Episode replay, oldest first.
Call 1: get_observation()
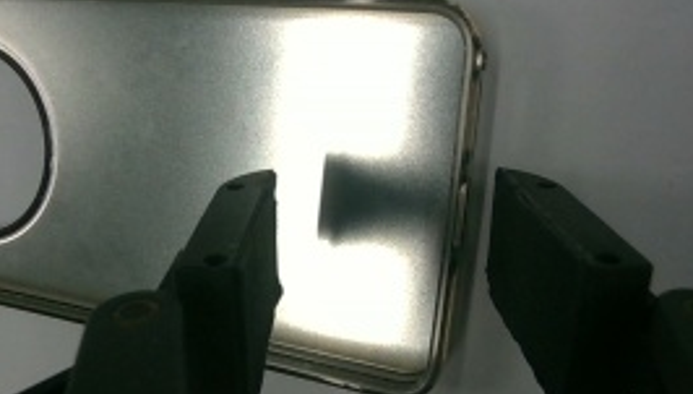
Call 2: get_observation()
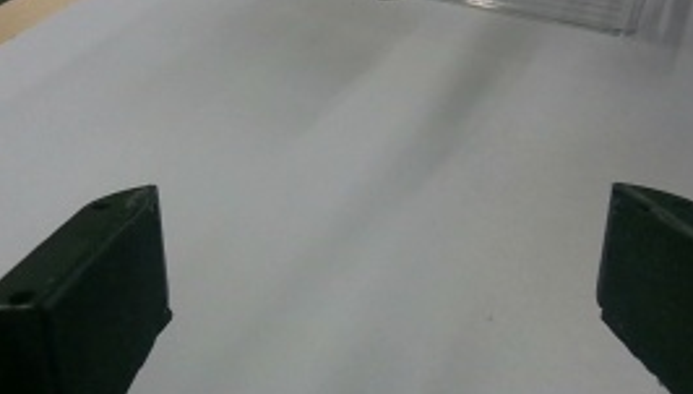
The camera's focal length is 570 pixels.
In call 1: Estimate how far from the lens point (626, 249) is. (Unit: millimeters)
71
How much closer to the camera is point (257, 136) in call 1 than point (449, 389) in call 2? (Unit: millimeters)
67
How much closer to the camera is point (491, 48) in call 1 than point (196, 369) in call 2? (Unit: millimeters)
96
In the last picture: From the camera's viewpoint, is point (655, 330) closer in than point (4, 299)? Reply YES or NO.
NO.
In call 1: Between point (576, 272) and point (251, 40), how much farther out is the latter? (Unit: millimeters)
55
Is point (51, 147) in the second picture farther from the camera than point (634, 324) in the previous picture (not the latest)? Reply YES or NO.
YES.
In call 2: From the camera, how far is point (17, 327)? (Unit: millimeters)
65
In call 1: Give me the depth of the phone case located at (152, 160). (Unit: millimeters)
138
